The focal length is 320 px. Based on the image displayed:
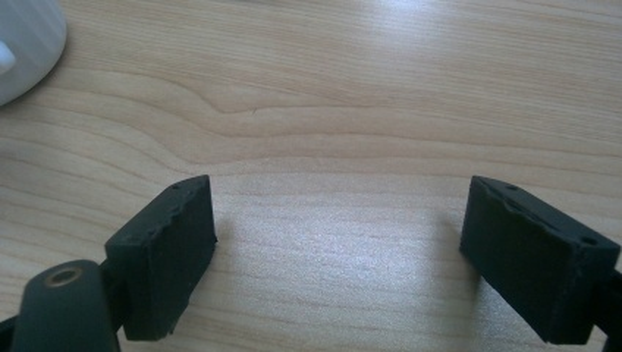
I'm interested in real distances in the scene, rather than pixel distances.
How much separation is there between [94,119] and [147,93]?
23mm

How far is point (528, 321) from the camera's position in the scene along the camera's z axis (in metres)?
0.069

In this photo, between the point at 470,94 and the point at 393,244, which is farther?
the point at 470,94

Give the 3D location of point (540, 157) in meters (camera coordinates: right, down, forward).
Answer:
(0.088, -0.007, 0.120)

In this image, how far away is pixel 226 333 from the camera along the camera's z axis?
0.092 meters

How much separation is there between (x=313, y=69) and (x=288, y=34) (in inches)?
1.03

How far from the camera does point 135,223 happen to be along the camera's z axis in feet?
0.226

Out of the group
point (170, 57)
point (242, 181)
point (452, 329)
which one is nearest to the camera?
point (452, 329)

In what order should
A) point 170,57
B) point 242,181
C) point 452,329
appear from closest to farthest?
point 452,329
point 242,181
point 170,57

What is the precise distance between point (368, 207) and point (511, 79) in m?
0.090

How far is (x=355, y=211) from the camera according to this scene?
0.361 feet

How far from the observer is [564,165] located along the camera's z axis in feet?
0.390

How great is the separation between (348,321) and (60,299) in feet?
0.232

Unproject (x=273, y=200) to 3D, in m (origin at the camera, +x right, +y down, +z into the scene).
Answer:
(-0.013, 0.008, 0.112)

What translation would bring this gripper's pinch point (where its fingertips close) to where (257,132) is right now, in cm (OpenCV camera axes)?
(-3.0, -2.6, 1.3)

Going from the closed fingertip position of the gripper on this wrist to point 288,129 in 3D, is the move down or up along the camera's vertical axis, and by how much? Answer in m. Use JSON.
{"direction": "up", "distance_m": 0.027}

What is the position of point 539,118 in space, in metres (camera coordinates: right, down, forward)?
(0.094, -0.024, 0.129)

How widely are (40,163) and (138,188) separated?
0.041m

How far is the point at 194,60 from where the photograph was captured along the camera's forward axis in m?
0.144

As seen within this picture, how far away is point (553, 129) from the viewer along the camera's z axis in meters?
0.126

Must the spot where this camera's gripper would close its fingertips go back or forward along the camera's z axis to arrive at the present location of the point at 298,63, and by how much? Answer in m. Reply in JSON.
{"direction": "forward", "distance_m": 0.030}

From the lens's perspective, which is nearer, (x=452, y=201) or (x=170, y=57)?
(x=452, y=201)

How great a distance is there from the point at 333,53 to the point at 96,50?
110mm

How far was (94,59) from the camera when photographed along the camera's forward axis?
0.144 metres

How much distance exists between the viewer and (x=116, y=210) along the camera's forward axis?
0.110m

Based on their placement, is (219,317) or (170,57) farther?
(170,57)

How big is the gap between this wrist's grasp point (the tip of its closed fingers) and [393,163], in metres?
0.027
